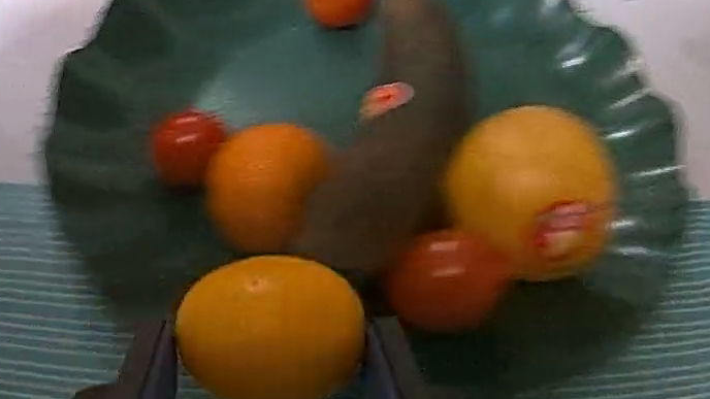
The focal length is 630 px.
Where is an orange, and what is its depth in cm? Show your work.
Position in the image: (267, 333)
Edges: (175, 333), (364, 333)
Apparent size = 364 − 175 = 189 px
True size ≈ 3.5 cm
Distance = focal length × true size ÷ apparent size = 630 × 3.5 ÷ 189 = 11.7 cm
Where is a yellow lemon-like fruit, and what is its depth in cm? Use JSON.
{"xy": [531, 174], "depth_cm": 16.9}
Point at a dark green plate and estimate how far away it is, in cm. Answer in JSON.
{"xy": [222, 35], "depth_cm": 27.3}
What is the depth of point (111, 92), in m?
0.239
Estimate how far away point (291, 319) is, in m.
0.109
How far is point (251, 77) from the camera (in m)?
0.259
